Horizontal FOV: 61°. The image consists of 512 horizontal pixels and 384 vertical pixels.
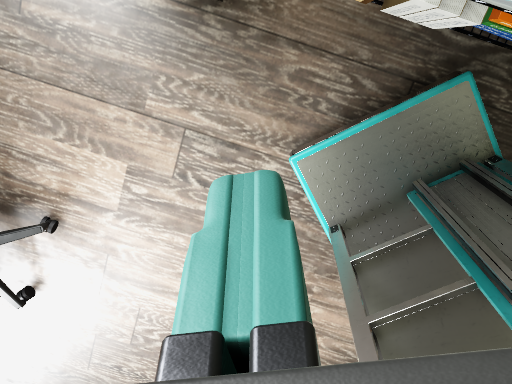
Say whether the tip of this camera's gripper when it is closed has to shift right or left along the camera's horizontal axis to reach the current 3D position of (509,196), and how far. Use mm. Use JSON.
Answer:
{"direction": "right", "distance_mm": 563}

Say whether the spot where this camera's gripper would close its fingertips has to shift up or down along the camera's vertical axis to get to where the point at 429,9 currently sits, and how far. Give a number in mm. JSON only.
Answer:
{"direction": "up", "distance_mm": 404}

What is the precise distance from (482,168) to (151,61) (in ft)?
3.307

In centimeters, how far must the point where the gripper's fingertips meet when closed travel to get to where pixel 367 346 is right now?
76.5

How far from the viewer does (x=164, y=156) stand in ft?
4.814

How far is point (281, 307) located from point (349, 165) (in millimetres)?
1245

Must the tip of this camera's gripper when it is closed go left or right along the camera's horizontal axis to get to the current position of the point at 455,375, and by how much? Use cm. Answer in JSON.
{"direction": "right", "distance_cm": 2.7}

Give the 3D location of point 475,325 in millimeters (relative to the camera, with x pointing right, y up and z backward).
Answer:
(429, -261, -855)

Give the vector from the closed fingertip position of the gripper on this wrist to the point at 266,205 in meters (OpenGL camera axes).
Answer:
(0.002, 0.006, 0.026)

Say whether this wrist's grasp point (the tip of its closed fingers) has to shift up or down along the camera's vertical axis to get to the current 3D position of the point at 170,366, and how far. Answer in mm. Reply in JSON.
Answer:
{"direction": "down", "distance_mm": 21}

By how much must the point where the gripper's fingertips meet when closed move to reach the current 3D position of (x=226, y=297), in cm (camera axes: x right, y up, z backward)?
(-0.6, -1.2, 4.5)

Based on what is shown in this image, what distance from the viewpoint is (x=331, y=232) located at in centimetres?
131.5

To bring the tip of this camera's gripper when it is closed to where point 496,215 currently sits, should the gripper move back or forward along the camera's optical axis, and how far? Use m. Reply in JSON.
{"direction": "forward", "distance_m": 0.852}

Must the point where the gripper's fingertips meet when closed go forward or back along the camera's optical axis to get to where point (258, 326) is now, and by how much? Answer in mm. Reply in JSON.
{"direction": "back", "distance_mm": 53}

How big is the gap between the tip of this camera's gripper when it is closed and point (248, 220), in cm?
2.8

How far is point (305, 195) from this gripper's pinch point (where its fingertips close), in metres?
1.359

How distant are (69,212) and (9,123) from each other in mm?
355

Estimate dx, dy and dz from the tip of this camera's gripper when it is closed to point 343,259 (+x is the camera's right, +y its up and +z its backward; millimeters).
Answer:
(228, -167, -1010)

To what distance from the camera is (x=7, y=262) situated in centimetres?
164.1

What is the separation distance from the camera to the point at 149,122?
1.433m
